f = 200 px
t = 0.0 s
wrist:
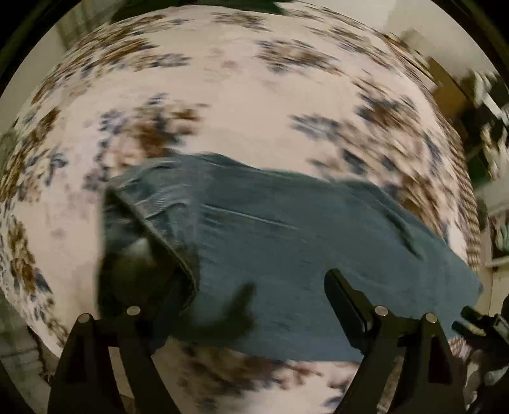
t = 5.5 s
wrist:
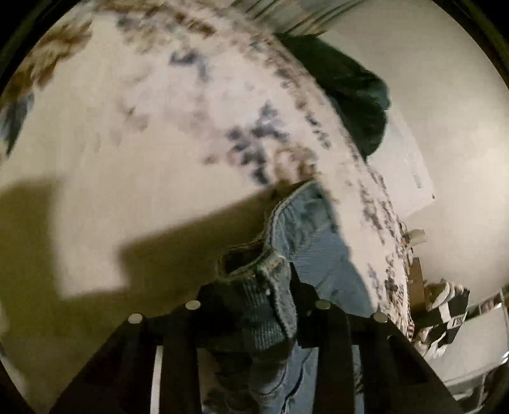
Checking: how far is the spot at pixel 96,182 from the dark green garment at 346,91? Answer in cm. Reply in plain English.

Best guess: 103.7 cm.

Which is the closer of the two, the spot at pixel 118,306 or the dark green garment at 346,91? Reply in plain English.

The spot at pixel 118,306 is the nearer one.

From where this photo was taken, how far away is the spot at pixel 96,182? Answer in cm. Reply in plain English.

The spot at pixel 96,182 sits about 8.5 cm away.

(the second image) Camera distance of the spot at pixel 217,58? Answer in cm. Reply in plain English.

Approximately 22.6 cm.

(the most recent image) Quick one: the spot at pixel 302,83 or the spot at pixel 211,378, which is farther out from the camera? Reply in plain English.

The spot at pixel 302,83 is more distant.

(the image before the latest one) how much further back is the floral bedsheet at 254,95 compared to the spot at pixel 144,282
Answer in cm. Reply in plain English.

About 9.0 cm.

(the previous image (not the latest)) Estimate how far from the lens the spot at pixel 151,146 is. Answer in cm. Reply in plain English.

About 23.1 cm from the camera.

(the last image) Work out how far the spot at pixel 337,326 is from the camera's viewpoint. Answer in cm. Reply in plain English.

Looks like 6.2 cm.

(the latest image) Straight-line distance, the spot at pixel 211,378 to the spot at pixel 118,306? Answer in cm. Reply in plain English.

7.2 cm or so.

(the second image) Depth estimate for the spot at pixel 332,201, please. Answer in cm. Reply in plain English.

It's roughly 29.1 cm from the lens.

